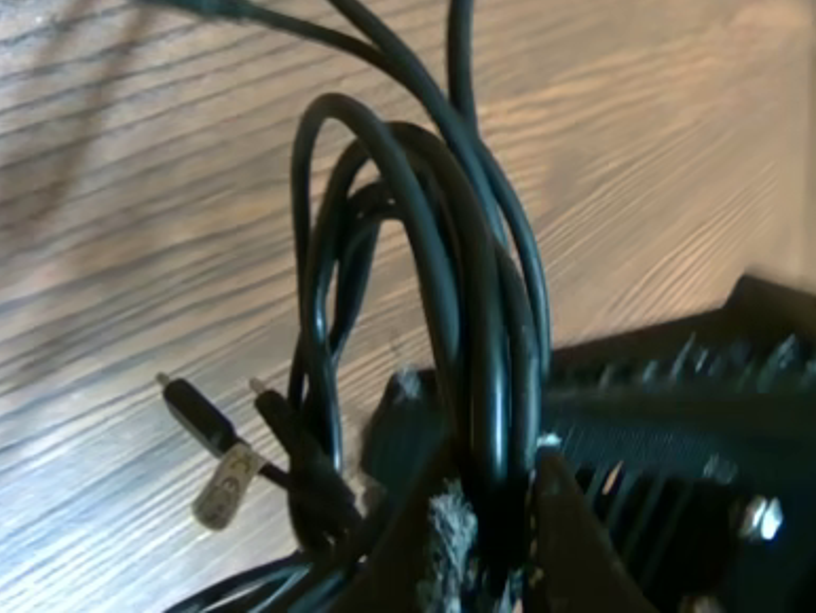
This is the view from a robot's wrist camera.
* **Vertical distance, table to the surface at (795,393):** 0.196 m
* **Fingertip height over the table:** 0.169 m
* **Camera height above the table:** 0.222 m
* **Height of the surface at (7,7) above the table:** 0.000 m
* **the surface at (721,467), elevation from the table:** 0.188 m
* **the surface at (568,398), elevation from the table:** 0.167 m
